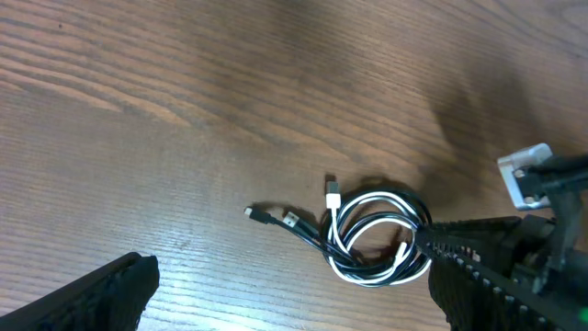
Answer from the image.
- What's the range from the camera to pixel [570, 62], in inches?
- About 15.0 in.
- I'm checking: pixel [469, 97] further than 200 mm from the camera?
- Yes
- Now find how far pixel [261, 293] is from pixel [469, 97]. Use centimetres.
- ~31.7 cm
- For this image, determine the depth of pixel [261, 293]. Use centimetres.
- The depth is 28.9 cm.
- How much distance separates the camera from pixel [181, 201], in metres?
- Close to 0.274 m.
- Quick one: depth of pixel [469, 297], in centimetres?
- It's about 7.4 cm away.
